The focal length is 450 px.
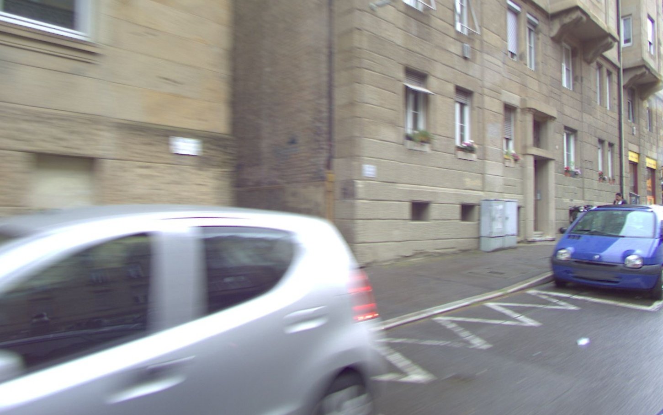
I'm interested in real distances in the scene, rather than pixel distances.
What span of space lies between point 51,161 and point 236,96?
7.41 m

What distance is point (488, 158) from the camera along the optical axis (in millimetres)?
12831

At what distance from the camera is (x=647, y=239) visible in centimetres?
763

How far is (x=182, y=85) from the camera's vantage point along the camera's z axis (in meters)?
6.53

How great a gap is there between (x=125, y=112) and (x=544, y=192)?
46.3 ft

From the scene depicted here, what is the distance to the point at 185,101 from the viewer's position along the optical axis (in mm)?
6526

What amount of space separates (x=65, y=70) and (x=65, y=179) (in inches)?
51.8

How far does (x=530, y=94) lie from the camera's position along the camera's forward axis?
1462 cm

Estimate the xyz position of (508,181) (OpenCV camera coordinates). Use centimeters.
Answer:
(516, -74, 1368)

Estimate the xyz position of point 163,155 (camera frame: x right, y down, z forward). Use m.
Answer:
(-2.37, -0.70, 6.23)

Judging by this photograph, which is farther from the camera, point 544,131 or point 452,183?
point 544,131

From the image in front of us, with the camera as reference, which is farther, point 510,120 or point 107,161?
point 510,120

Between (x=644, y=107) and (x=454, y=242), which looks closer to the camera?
(x=454, y=242)

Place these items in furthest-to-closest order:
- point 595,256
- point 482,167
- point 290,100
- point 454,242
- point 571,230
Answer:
point 482,167 → point 454,242 → point 290,100 → point 571,230 → point 595,256

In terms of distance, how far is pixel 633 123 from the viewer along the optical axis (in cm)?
2336

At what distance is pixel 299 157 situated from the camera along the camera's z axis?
1045 cm

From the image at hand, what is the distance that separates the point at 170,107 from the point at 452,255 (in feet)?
25.0

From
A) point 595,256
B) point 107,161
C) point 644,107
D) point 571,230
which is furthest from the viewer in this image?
point 644,107

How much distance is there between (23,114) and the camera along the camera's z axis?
5029mm

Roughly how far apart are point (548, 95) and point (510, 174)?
401 centimetres

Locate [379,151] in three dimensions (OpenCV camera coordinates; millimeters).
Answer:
(989, -1127, 9578)

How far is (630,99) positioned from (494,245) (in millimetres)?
15855

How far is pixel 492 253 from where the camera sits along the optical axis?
11790 millimetres
